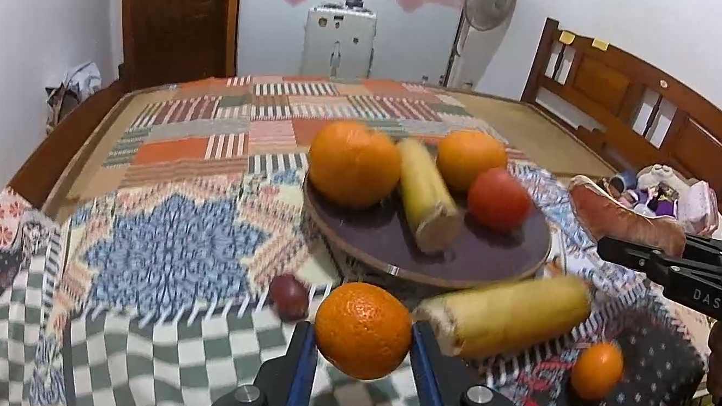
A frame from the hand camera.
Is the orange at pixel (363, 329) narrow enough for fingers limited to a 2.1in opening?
yes
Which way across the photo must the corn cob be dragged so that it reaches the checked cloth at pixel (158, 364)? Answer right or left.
left
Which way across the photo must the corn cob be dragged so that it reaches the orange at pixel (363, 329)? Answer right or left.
left
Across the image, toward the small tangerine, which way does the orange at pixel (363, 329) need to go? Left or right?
right
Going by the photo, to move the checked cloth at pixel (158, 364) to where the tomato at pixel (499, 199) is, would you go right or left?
right
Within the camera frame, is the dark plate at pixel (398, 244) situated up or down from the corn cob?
up
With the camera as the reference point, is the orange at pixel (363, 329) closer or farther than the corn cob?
closer
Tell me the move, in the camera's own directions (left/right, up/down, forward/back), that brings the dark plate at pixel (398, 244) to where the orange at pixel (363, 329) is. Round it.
left by 1in, down by 1in and back by 5in
